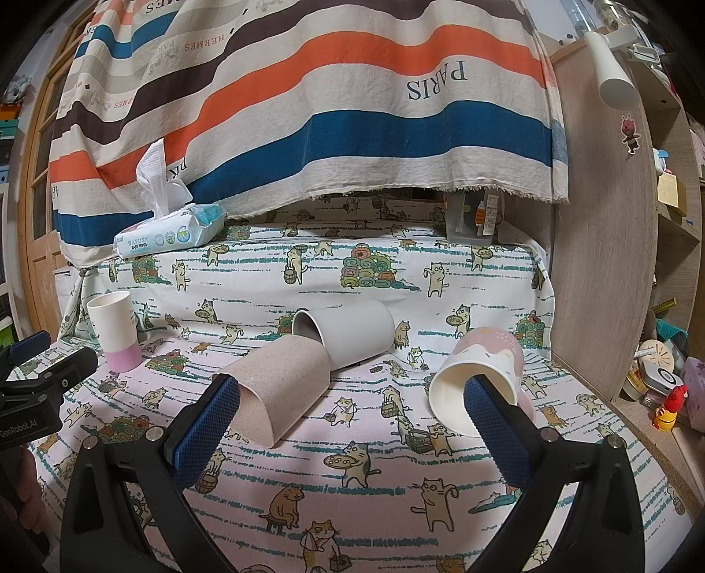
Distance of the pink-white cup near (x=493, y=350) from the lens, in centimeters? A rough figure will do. Approx. 21 cm
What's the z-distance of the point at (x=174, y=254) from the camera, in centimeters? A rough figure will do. Approx. 37 cm
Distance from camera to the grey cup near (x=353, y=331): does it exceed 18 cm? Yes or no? Yes
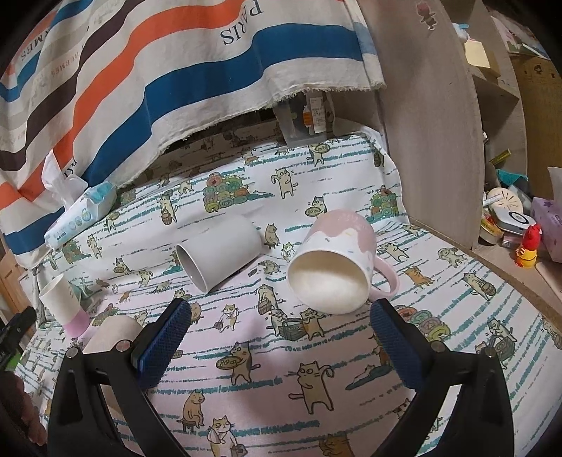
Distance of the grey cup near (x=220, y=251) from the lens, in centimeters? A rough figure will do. Approx. 28 cm
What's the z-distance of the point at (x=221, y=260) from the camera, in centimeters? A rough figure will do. Approx. 28 cm
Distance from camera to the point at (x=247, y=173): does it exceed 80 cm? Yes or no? No
